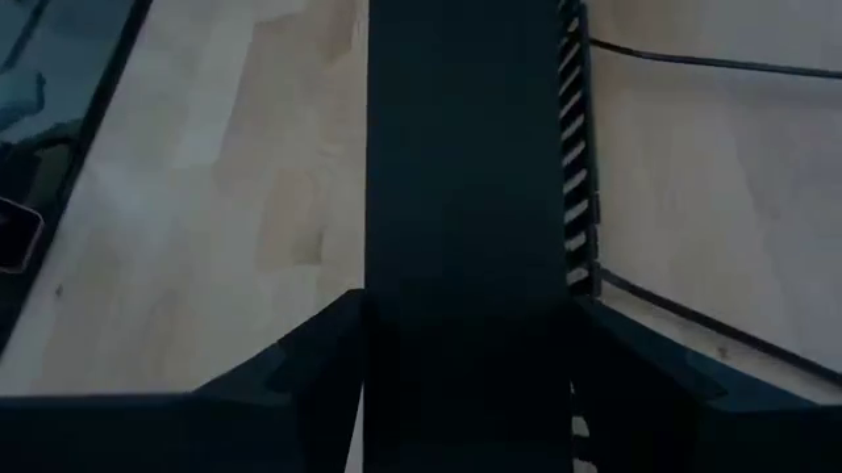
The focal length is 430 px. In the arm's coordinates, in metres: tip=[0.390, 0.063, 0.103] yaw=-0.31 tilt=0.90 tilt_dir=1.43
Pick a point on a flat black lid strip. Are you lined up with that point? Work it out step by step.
Flat black lid strip: at (459, 197)
Going straight down, the gripper lands at: (467, 311)
Error right in the image ≈ 0.002 m
Error up in the image ≈ 0.025 m
Image right, in the arm's axes = (cos(yaw), sin(yaw)) = (cos(-0.31), sin(-0.31)) = (0.952, -0.305)
Image up, in the arm's axes = (-sin(yaw), cos(yaw)) = (0.305, 0.952)
Move = error right × image right + error up × image up = 0.002 × (0.952, -0.305) + 0.025 × (0.305, 0.952) = (0.010, 0.023) m
New position = tip + move = (0.390, 0.063) + (0.010, 0.023) = (0.400, 0.086) m
Distance to move = √(0.010² + 0.023²) = 0.025 m
Lined up (within 0.02 m)? 0.025 ≥ 0.02, so no
